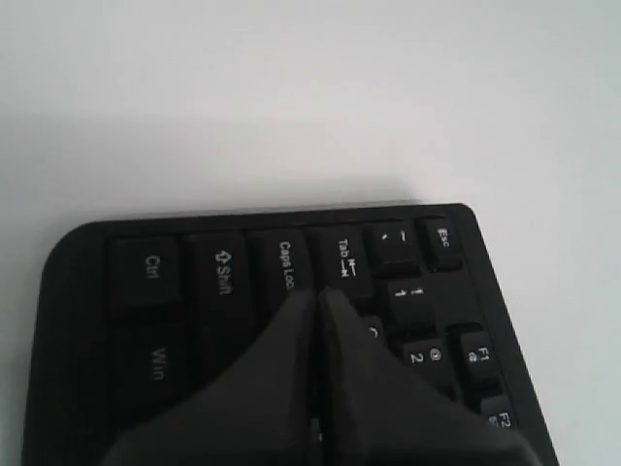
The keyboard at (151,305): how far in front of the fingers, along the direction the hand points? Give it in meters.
0.008 m
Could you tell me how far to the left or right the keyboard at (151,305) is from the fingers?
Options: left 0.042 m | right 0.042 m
left 0.042 m
